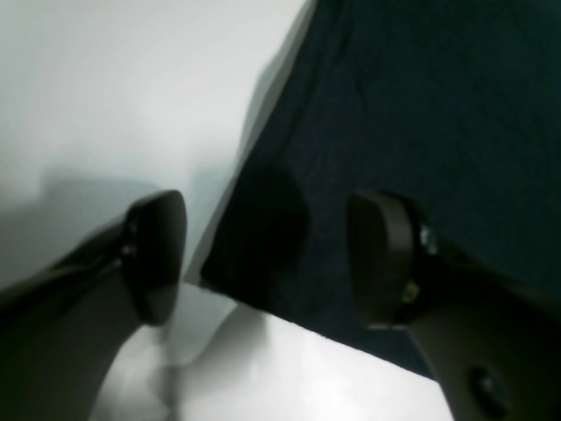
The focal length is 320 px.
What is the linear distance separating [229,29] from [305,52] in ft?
0.122

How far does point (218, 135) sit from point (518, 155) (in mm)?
174

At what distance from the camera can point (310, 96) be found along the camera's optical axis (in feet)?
0.491

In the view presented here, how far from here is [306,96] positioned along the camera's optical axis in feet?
0.489

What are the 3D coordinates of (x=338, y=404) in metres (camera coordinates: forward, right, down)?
(0.124, 0.022, 0.076)

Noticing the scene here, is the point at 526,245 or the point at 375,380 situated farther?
the point at 526,245

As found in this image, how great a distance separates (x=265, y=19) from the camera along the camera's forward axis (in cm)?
14.8

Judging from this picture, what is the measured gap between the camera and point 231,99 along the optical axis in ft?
0.440

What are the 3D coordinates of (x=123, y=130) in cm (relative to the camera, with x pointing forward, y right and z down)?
(11.6, -5.8, -3.0)

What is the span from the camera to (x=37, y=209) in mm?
102

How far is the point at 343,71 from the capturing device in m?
0.159

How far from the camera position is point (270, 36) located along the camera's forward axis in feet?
0.483

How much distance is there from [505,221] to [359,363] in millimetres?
119

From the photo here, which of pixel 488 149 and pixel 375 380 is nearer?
pixel 375 380

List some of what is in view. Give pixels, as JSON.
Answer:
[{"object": "T-shirt", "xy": [445, 117]}]

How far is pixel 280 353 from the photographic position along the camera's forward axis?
0.400 feet

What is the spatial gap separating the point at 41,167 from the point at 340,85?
5.16 inches
